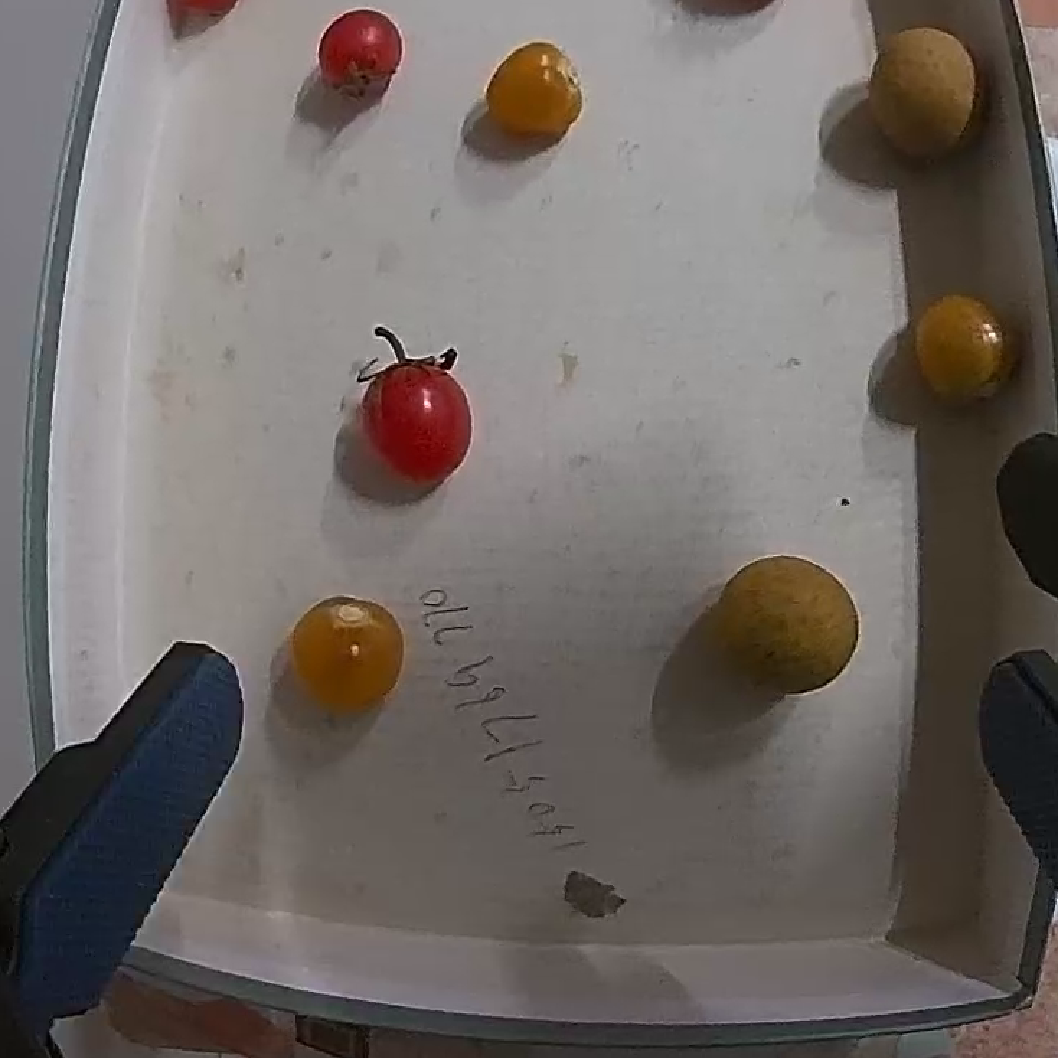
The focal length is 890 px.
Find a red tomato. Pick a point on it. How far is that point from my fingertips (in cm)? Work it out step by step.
Where the fingertips would meet: pixel (605, 630), depth ≈ 13.1 cm
Red tomato: pixel (417, 410), depth ≈ 16.9 cm
Forward = object depth - fingertip depth = 16.9 - 13.1 = 3.8 cm
Right of the fingertips ≈ -3.6 cm
Down from the fingertips ≈ -3.2 cm
Distance = √(forward² + right² + down²) = √(3.8² + (-3.6)² + (-3.2)²) = 6.1 cm
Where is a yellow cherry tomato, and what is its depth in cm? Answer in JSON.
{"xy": [345, 645], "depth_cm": 16.3}
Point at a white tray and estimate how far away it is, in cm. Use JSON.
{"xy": [672, 306], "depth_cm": 18.7}
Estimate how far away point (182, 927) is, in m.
0.163
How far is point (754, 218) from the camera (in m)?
0.189
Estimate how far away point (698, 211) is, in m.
0.190
